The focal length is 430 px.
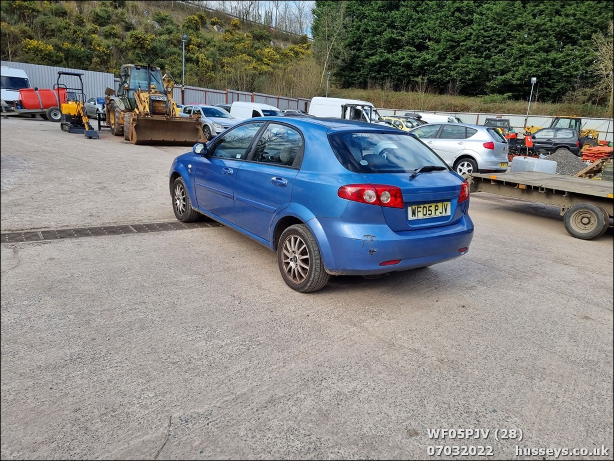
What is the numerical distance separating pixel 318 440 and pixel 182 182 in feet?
15.5

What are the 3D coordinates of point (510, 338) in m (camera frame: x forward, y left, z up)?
(3.39, -1.62, -0.86)

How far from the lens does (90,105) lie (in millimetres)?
26875

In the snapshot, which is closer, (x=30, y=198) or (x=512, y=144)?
(x=30, y=198)

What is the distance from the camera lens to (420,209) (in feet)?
12.4

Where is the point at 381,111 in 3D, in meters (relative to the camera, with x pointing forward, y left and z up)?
(42.22, -7.44, 11.81)

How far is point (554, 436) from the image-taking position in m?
2.26

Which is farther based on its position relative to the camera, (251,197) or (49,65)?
(49,65)

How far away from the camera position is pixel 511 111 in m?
24.0

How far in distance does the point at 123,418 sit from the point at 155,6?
24993 mm

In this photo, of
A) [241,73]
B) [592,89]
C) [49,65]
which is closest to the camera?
[592,89]

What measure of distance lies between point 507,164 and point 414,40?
98.9 feet

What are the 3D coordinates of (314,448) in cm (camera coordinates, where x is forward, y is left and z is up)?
(222, -4, -114)

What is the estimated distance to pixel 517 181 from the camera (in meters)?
7.38

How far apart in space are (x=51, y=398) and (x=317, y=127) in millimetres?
3090

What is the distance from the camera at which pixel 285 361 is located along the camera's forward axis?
2.97m

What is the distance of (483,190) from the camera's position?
834 centimetres

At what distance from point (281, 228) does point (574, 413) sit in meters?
2.86

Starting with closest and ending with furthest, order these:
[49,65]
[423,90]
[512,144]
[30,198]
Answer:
[30,198]
[49,65]
[512,144]
[423,90]

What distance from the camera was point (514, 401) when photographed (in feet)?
8.47

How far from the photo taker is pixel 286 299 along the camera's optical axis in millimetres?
3988

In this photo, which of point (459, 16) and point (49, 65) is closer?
point (459, 16)

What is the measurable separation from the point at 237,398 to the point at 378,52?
1467 inches
